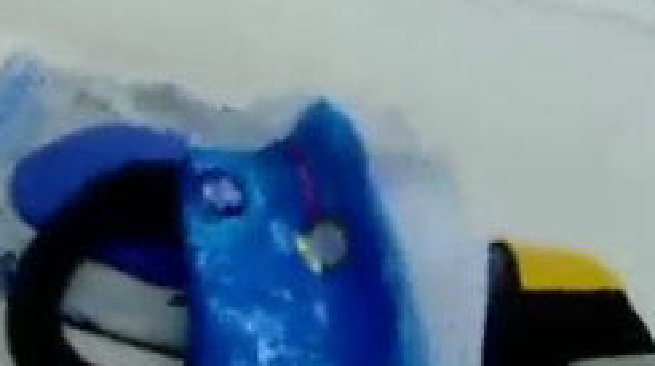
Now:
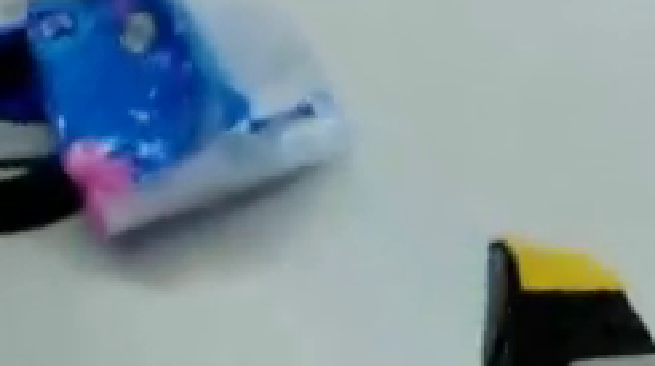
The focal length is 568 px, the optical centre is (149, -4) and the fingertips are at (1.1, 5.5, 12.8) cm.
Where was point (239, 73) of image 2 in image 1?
out of view
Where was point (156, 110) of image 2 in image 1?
out of view
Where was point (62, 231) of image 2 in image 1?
out of view
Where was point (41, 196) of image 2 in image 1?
out of view
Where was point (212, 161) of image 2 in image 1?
out of view
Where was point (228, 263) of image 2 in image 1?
out of view
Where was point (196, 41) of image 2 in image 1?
[405, 299]
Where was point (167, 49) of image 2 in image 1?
[360, 287]
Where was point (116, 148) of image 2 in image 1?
out of view
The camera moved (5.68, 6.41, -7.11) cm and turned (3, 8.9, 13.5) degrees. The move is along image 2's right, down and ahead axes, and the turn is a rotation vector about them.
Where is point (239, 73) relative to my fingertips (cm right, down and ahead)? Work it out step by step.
Same point in image 1: out of view, so can't triangulate
Depth by eye ~ 19.8 cm
Right of the camera = (x - centre x) * depth / focal length = (239 - 149) * 19.8 / 568 = 3.1 cm
Down from the camera = (y - centre y) * depth / focal length = (73 - (-4)) * 19.8 / 568 = 2.7 cm
From the fingertips = (right, down, depth) - fingertips = (3.1, 2.7, 19.8) - (1.1, 5.5, 12.8) = (2.0, -2.8, 7.0) cm
Is that point where the fingertips would close? no
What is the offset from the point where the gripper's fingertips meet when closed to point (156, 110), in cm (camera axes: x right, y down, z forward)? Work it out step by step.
Same point in image 1: out of view, so can't triangulate
Depth by eye ~ 21.5 cm
Right of the camera = (x - centre x) * depth / focal length = (156 - 149) * 21.5 / 568 = 0.3 cm
Down from the camera = (y - centre y) * depth / focal length = (110 - (-4)) * 21.5 / 568 = 4.3 cm
From the fingertips = (right, down, depth) - fingertips = (0.3, 4.3, 21.5) - (1.1, 5.5, 12.8) = (-0.8, -1.2, 8.7) cm
Is that point where the fingertips would close? no
